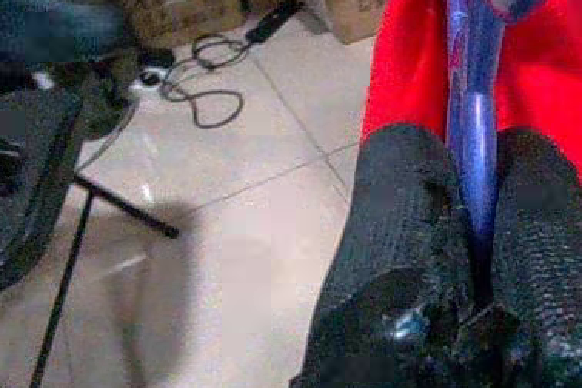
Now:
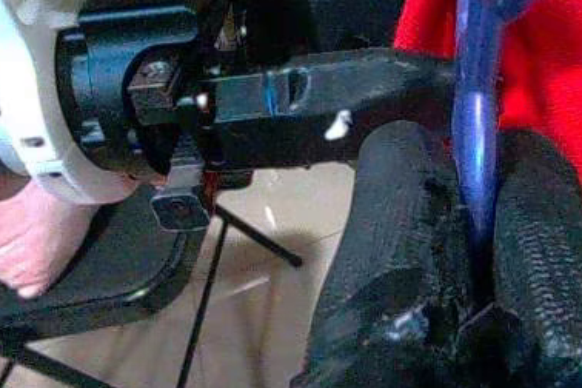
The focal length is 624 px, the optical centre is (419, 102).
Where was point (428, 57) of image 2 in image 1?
moved
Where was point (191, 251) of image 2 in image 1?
[48, 223]
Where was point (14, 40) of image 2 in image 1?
out of view
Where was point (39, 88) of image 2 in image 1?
out of view
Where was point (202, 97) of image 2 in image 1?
moved
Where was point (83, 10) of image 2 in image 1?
moved
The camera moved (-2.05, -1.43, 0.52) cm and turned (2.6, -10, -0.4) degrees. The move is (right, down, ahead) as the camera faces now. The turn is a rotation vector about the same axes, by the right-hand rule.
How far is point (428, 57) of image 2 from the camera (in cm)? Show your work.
Match in image 1: it moved, so can't triangulate
Depth by eye ≈ 13.2 cm
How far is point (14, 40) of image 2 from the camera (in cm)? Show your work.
Match in image 1: out of view, so can't triangulate
Depth by eye ≈ 13.3 cm
